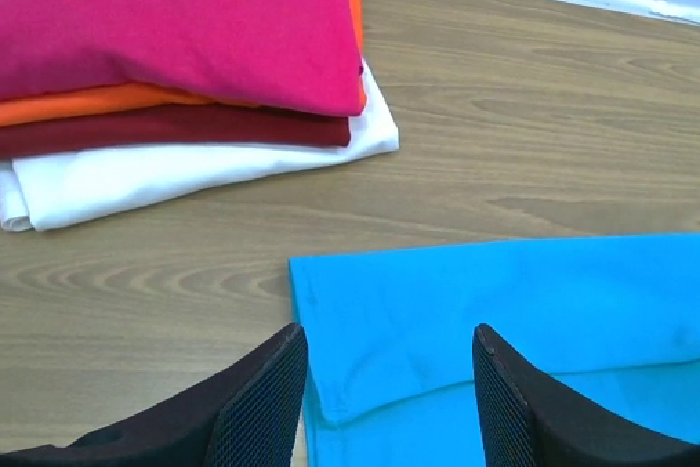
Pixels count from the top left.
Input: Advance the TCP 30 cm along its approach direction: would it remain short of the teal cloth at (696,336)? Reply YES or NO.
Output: NO
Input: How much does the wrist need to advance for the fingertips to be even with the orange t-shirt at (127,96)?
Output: approx. 20.1 cm
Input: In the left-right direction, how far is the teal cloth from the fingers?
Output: 22.2 cm to the right
